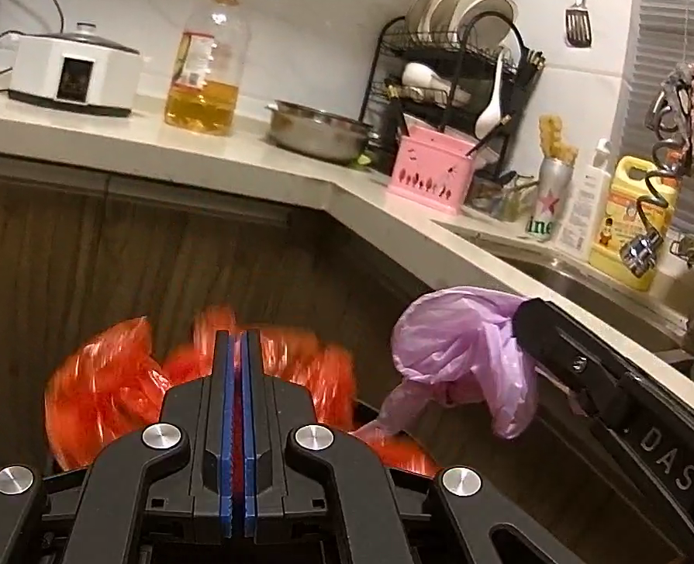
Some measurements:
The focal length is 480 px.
closer to camera: the point at (477, 97) or the purple bag at (457, 348)?
Answer:
the purple bag at (457, 348)
Quick one: depth of the point at (541, 227)?
Answer:
0.971 metres
Can you tell me which is farther away, the point at (298, 265) or the point at (151, 28)?
Answer:
the point at (151, 28)
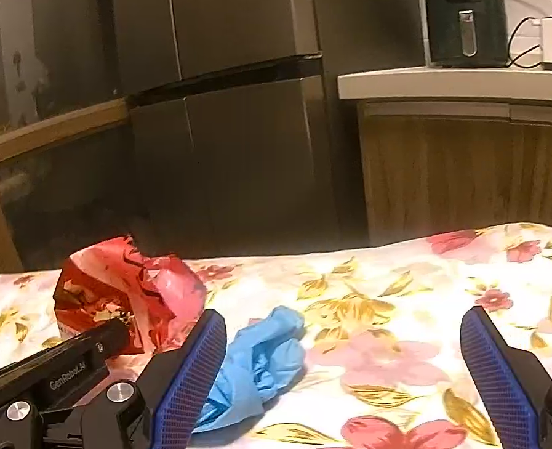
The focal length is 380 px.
closer to camera: the crumpled blue rubber glove at (261, 366) or the point at (357, 151)?
Answer:
the crumpled blue rubber glove at (261, 366)
Quick one: depth of the point at (58, 360)?
Answer:
0.112 metres
Can you tell me which is farther away, the point at (241, 77) or the point at (126, 100)?
Answer:
the point at (126, 100)
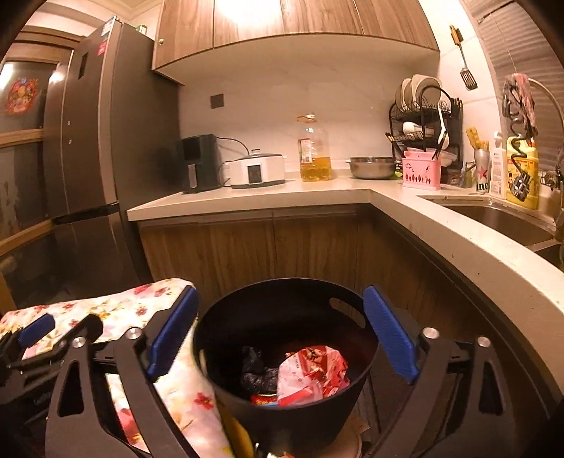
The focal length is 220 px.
closer to camera: the oil bottle at (314, 152) or the point at (231, 199)?
Answer:
the point at (231, 199)
Quick one: depth of the L-shaped counter at (441, 218)?
Answer:
0.298 metres
Can you tell me which is farther away, the flowered cloth at (116, 307) or the point at (148, 211)?
Answer:
the point at (148, 211)
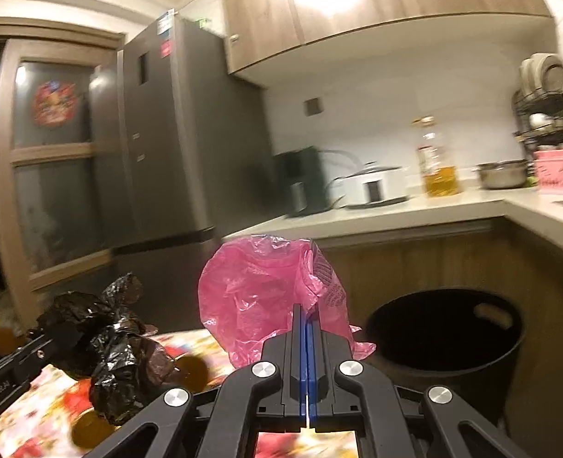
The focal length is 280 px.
closer to camera: the pink bag at (260, 293) or the black bin at (444, 334)?
Answer:
the pink bag
Quick one: depth of the point at (287, 148)?
Answer:
1.506 metres
Can you tell me which is farther away, the point at (532, 114) or the point at (357, 107)?
Answer:
the point at (357, 107)
